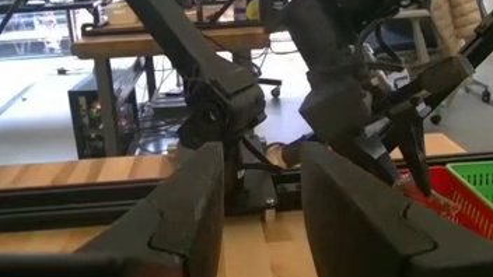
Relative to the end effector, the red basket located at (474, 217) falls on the right.
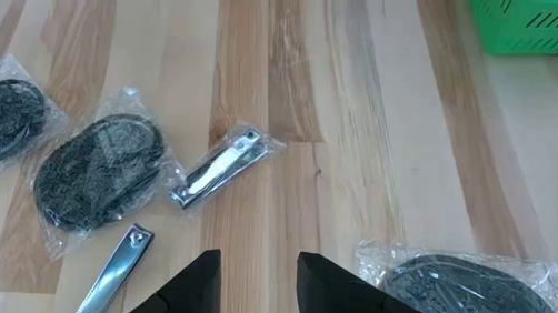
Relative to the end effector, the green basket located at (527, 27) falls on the right.
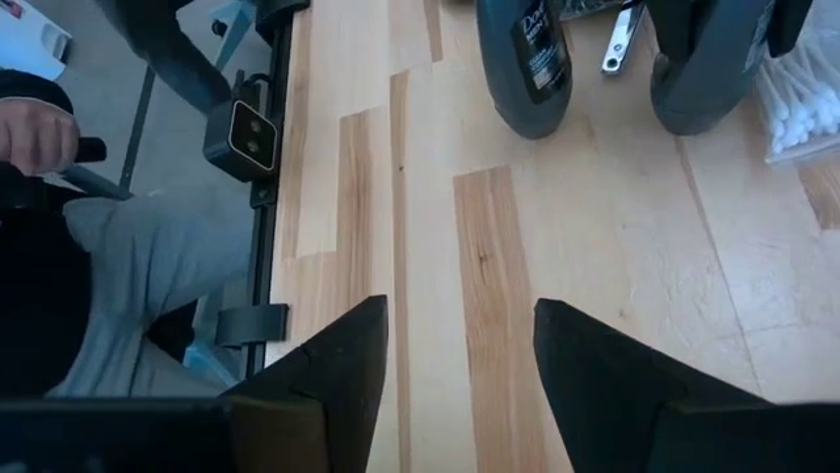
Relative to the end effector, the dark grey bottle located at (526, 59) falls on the right.
